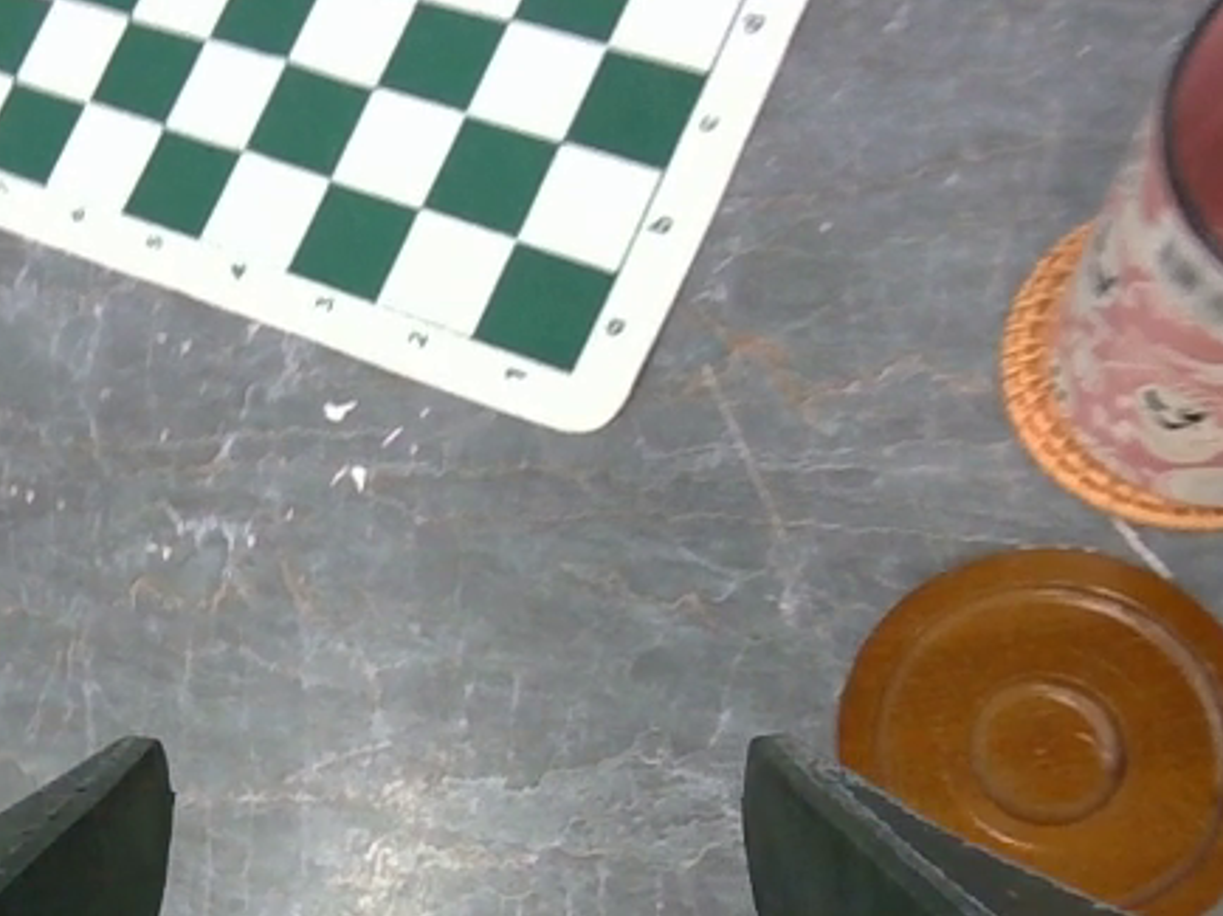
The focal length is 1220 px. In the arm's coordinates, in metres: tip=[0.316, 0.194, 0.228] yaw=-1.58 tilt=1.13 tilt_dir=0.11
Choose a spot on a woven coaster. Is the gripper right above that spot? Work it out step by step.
Woven coaster: pixel (1024, 362)
Where the gripper would land: (656, 844)
Offset right in the picture ≈ 0.112 m
Offset up in the picture ≈ 0.135 m
Picture right, in the arm's axes = (cos(yaw), sin(yaw)) = (cos(-1.58), sin(-1.58)) = (-0.009, -1.000)
Picture up, in the arm's axes = (-sin(yaw), cos(yaw)) = (1.000, -0.009)
Move = offset right · picture right + offset up · picture up = 0.112 · (-0.009, -1.000) + 0.135 · (1.000, -0.009) = (0.134, -0.113) m
Goal = tip + move = (0.316, 0.194) + (0.134, -0.113) = (0.450, 0.081) m
Distance to move = √(0.134² + (-0.113)²) = 0.175 m
Lined up (within 0.02 m)? 0.175 ≥ 0.02, so no
